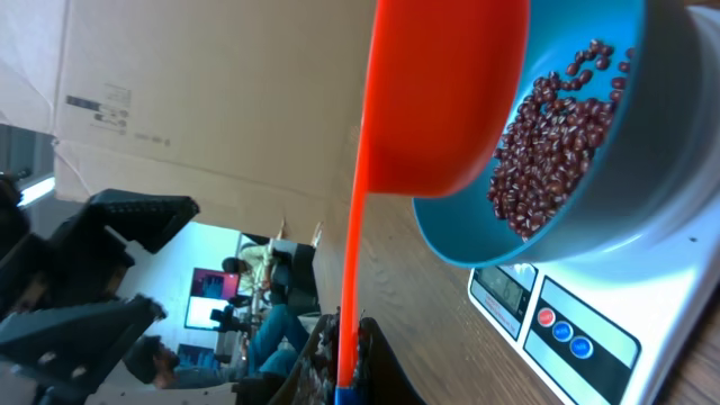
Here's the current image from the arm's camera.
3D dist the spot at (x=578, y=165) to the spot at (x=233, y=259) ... 145.2 inches
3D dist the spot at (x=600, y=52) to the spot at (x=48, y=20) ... 39.7 inches
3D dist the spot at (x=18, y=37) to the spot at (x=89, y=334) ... 35.3 inches
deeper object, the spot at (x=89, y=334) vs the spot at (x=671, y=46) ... the spot at (x=89, y=334)
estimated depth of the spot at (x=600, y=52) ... 8.0 inches
